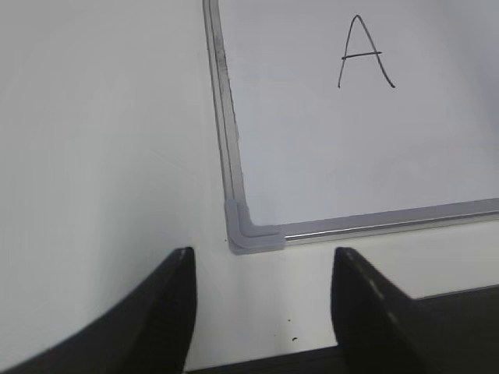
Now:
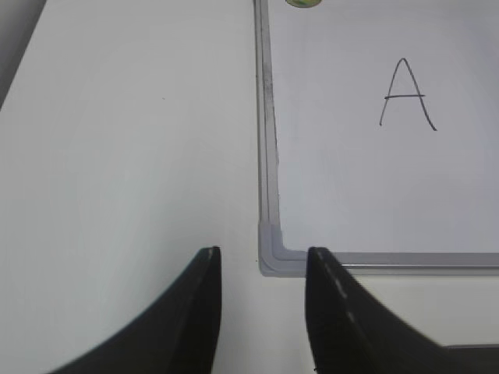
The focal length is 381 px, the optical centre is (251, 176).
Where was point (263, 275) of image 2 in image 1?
[234, 254]
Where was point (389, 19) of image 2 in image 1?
out of view
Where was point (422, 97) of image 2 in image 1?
[378, 54]
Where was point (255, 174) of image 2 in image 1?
[216, 153]
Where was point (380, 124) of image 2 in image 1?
[339, 86]
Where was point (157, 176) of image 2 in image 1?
[112, 166]
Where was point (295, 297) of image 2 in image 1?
[268, 272]
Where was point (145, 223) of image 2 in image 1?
[105, 217]
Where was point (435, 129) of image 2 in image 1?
[393, 86]
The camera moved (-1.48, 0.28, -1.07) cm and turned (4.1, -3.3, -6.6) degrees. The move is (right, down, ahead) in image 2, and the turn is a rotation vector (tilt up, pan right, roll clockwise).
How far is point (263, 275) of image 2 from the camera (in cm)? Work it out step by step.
In image 1: (234, 254)
Lens distortion: small
Without the rotation = (234, 254) rotated by (-4.1, 3.3, 6.6) degrees = (245, 281)
Parallax in x = 245 - 263 = -18 px
Pixels from centre = 245 - 251 = -6 px
Depth = (focal length * move right - pixels from centre * move ahead) / parallax = (381 * (-1.48) - (-6) * (-1.07)) / (-18) = (-563.88 - 6.42) / (-18) = -570.3 / (-18) = 31.7 cm
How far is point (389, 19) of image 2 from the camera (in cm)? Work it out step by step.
In image 1: out of view, so can't triangulate
Depth by eye ~ 50.3 cm
